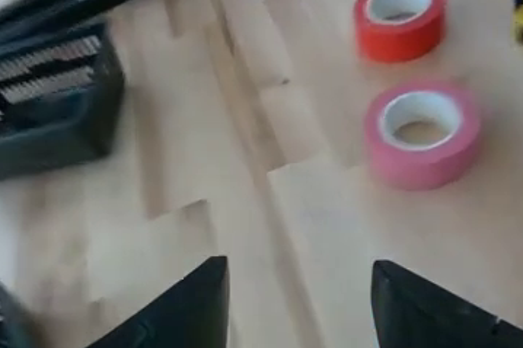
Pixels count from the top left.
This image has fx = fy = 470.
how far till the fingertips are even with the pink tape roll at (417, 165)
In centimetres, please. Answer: around 14.3 cm
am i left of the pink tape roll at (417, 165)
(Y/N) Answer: Y
